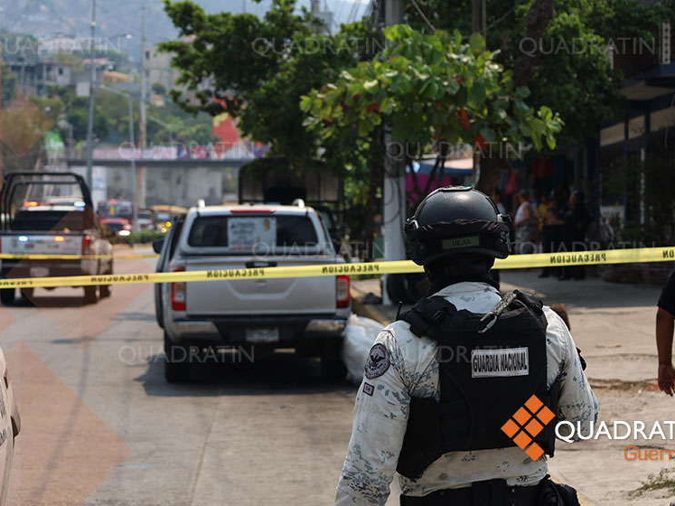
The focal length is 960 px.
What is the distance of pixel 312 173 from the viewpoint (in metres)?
23.0

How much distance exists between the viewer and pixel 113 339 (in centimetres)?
1351

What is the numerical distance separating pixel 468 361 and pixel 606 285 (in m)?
14.6

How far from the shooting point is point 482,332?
2.51m

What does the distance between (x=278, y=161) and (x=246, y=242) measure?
13.1 m

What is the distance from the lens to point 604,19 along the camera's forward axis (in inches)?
613

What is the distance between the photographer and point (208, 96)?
2296 cm

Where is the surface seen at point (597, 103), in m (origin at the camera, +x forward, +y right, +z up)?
(16.13, 4.34, 2.49)

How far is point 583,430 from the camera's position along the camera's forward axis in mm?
2808

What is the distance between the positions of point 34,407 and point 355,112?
4.54 metres

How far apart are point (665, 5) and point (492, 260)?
9.81m

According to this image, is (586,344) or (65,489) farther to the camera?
(586,344)

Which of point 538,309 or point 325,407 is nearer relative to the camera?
point 538,309

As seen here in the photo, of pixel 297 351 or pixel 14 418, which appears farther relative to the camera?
pixel 297 351

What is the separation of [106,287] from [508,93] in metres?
12.7

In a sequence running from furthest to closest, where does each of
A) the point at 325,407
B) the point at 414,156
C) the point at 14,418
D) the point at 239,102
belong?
the point at 239,102
the point at 414,156
the point at 325,407
the point at 14,418

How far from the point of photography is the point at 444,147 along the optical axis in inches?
505

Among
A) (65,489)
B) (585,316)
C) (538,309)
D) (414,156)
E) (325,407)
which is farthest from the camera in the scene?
(414,156)

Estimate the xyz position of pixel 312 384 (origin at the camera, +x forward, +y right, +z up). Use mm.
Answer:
(9911, -261, -1354)

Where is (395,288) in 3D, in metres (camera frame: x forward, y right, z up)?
(13.90, 0.83, -0.51)

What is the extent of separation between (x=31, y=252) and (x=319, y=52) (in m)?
6.88

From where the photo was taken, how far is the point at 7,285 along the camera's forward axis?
9.31 m

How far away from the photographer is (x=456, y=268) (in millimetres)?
2649
